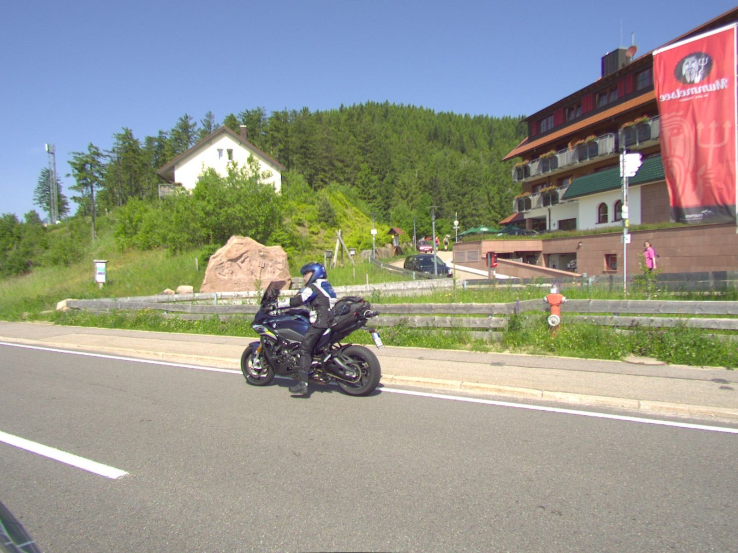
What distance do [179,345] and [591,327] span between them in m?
8.06

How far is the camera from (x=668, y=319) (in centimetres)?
739

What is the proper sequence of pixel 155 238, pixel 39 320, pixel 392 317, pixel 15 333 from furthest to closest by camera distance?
pixel 155 238 > pixel 39 320 > pixel 15 333 > pixel 392 317

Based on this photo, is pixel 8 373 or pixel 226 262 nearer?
pixel 8 373

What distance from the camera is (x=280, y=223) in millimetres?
30525

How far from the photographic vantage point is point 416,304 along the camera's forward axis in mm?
8902

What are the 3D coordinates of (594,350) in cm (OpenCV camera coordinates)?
(355, 113, 739)

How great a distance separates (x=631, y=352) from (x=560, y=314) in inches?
80.2

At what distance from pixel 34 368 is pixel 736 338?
1133cm

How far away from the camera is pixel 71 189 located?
247 ft

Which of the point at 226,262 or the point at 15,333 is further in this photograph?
the point at 226,262

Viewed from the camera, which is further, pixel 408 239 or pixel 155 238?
pixel 408 239

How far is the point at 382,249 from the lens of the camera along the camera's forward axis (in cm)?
3820

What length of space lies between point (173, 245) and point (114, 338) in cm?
1564

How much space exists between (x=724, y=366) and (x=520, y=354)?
262 centimetres

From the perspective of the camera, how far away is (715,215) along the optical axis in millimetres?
10148

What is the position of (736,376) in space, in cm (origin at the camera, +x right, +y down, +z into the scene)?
(459, 122, 593)

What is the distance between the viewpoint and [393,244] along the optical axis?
128 feet

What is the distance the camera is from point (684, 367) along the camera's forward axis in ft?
21.4

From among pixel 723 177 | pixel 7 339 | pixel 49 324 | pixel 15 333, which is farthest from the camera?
pixel 49 324

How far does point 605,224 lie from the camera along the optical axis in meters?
28.4

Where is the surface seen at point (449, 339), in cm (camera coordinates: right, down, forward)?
(148, 113, 858)

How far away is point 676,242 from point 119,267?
27.5 meters
